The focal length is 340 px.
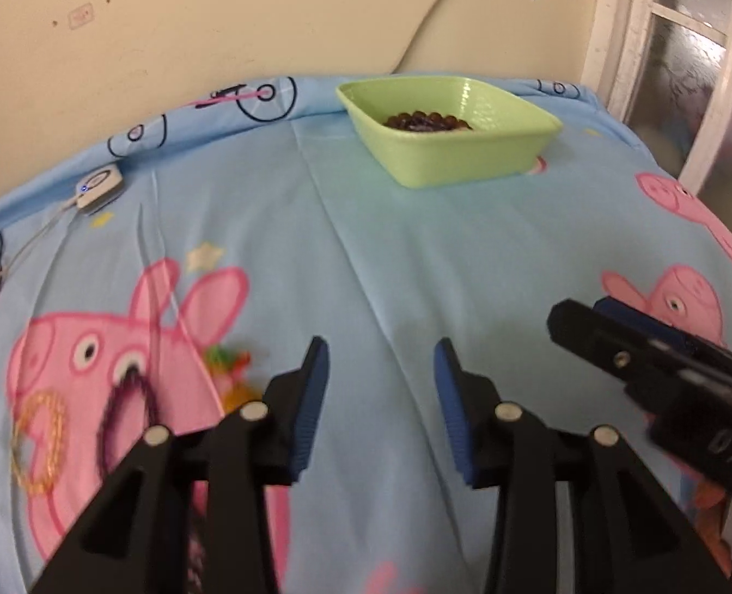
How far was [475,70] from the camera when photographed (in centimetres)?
37.9

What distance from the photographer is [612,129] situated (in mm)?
356

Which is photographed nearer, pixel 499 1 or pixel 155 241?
pixel 155 241

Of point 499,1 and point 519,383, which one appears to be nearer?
point 519,383

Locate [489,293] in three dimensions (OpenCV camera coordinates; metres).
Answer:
(0.069, -0.001, 0.181)

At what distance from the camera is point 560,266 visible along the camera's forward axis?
0.193m

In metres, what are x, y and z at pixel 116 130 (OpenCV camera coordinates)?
(-0.304, -0.192, 0.284)

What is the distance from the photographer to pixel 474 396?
0.282ft

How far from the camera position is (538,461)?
0.060 meters

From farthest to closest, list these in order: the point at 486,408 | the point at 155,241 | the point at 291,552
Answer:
the point at 155,241, the point at 291,552, the point at 486,408

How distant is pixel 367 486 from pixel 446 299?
0.343ft

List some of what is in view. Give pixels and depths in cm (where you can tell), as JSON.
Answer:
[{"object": "yellow bead bracelet", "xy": [40, 434]}, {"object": "dark purple bracelet", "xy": [124, 418]}, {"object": "small colourful trinket", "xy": [230, 367], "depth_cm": 15.2}, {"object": "light green tray", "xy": [500, 152], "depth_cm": 22.6}]

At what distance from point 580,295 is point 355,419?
0.496 ft

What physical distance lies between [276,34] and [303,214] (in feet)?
0.801

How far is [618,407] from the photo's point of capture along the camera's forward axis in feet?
0.430

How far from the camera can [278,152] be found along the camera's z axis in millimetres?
289

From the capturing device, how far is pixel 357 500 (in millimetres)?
117

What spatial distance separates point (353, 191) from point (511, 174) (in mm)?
140
